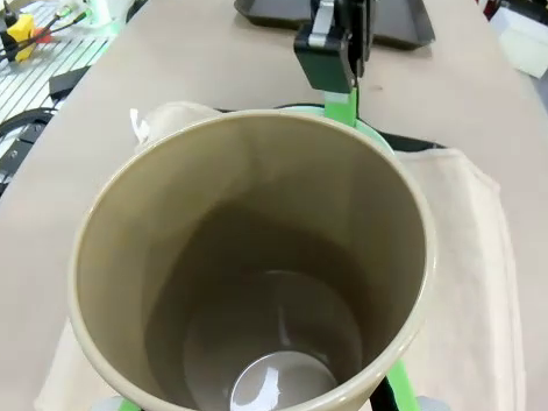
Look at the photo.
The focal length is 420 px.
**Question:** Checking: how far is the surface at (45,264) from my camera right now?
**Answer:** Approximately 12.3 inches

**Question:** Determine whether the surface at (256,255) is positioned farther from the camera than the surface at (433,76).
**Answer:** Nope

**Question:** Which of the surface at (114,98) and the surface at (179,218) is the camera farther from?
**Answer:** The surface at (114,98)

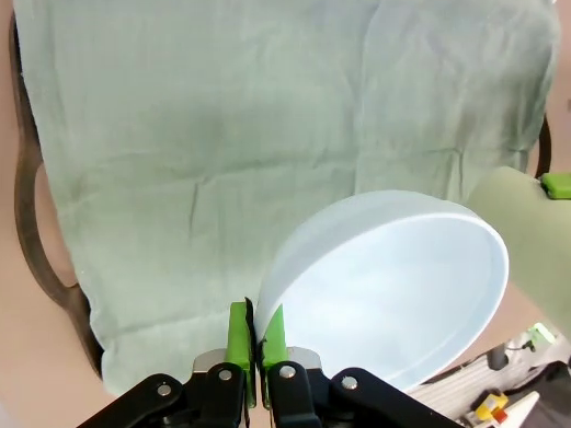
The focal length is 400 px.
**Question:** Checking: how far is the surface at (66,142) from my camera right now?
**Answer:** Approximately 7.9 inches

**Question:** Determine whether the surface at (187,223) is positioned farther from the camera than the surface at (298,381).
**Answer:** Yep

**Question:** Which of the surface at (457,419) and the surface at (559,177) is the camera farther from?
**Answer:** The surface at (457,419)

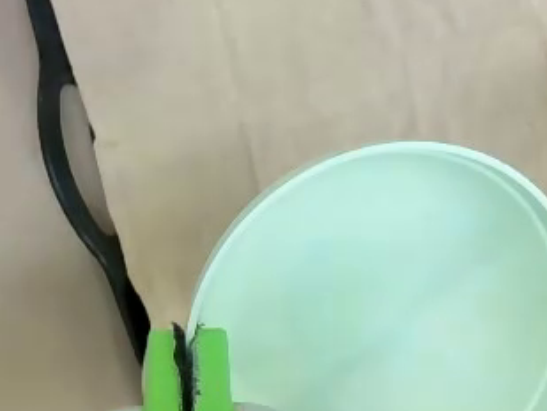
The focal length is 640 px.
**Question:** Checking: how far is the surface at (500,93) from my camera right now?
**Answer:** Approximately 15.4 inches

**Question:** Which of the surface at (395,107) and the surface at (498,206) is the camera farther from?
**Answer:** The surface at (395,107)

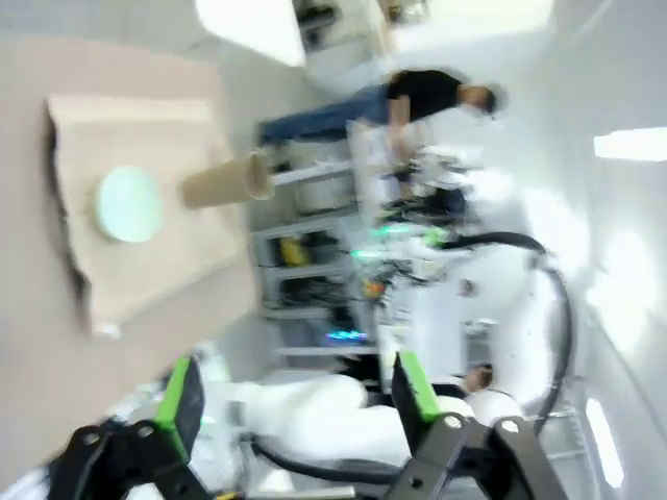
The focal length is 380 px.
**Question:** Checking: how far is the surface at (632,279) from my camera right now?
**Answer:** Approximately 79.5 inches

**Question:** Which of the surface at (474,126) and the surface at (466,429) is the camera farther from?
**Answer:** The surface at (474,126)

